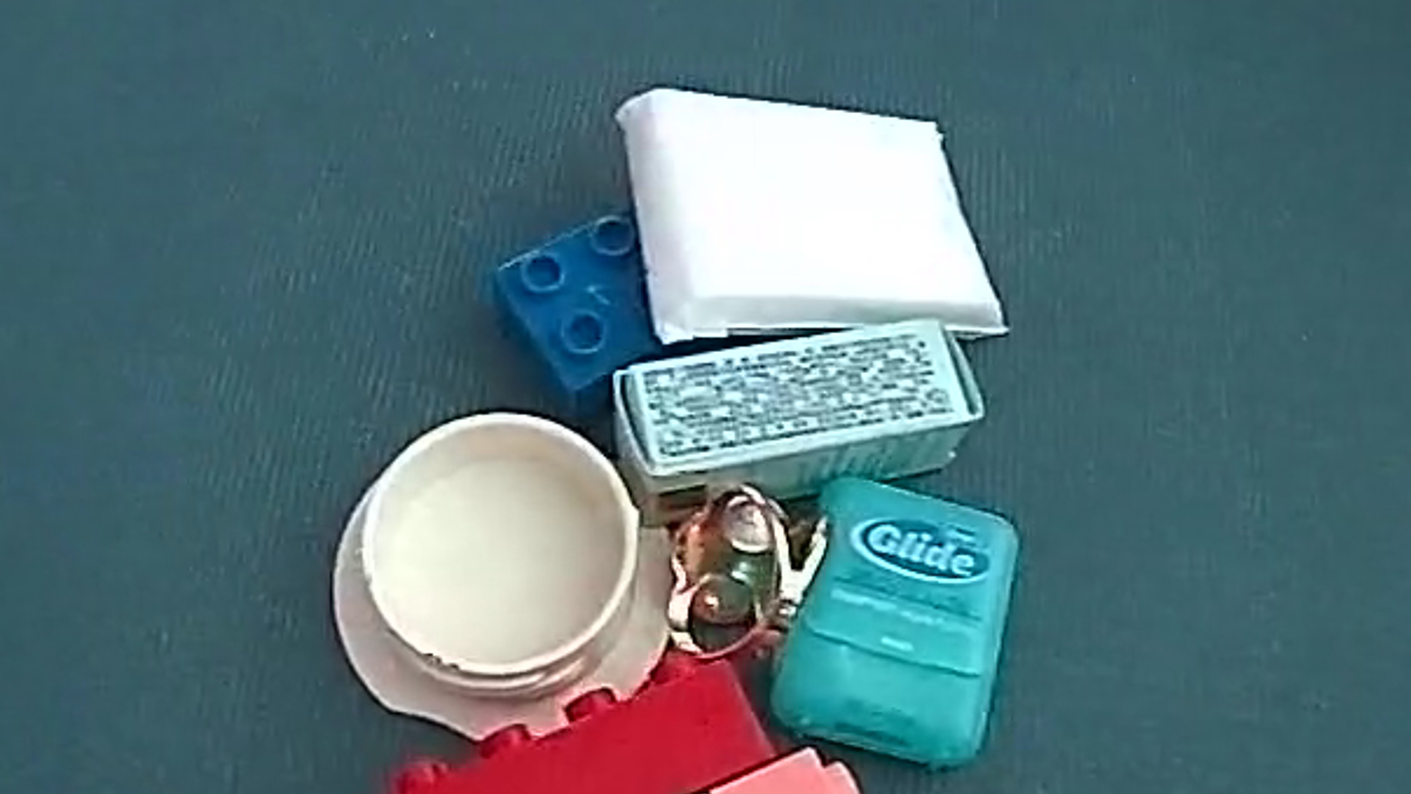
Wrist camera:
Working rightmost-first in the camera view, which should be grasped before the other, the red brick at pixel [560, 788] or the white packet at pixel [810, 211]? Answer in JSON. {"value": "the white packet"}
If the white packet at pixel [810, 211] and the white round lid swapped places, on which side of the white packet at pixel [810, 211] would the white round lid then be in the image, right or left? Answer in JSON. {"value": "right"}
